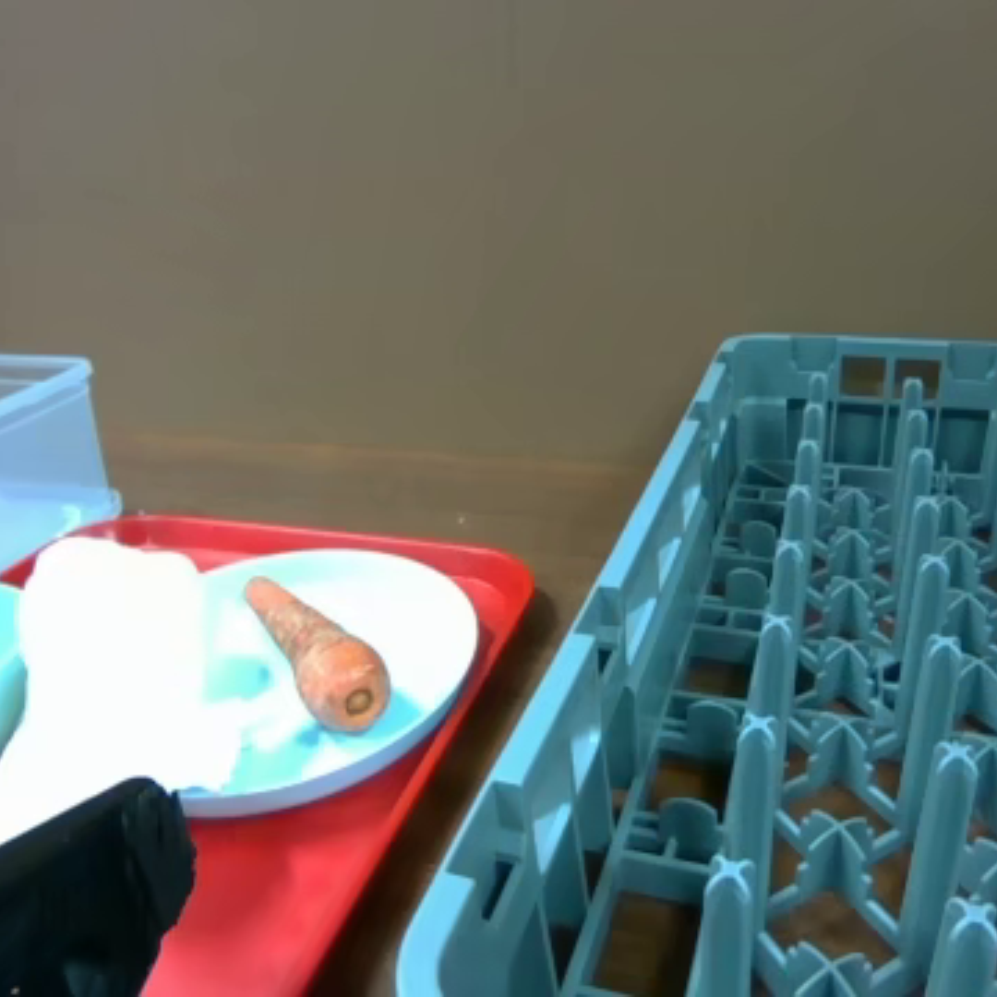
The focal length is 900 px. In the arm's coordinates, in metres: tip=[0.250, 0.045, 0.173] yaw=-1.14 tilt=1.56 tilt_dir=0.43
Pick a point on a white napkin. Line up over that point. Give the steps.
White napkin: pixel (123, 721)
Spot straight below the gripper: below the picture
Error right in the picture ≈ -0.184 m
Error up in the picture ≈ 0.194 m
Picture right, in the arm's axes = (cos(yaw), sin(yaw)) = (cos(-1.14), sin(-1.14)) = (0.418, -0.909)
Picture up, in the arm's axes = (-sin(yaw), cos(yaw)) = (0.909, 0.418)
Move = error right × picture right + error up × picture up = -0.184 × (0.418, -0.909) + 0.194 × (0.909, 0.418) = (0.099, 0.248) m
New position = tip + move = (0.250, 0.045) + (0.099, 0.248) = (0.349, 0.293) m
Length of the move = √(0.099² + 0.248²) = 0.267 m
Lined up already (within 0.02 m)? 0.267 ≥ 0.02, so no
